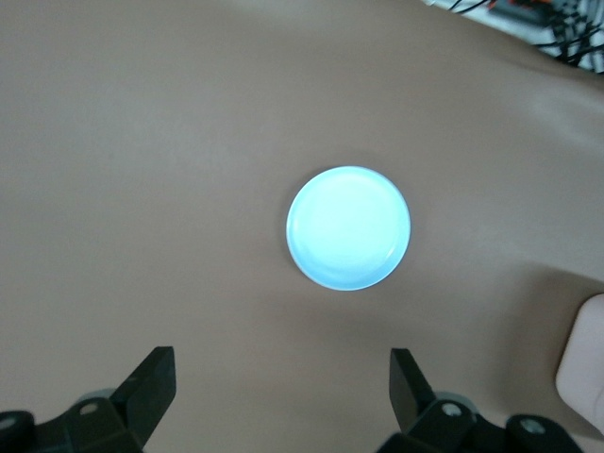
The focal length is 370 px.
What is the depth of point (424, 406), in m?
0.11
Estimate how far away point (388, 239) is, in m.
0.56
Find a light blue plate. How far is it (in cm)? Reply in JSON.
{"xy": [347, 226], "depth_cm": 56.0}
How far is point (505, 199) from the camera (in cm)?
57.6
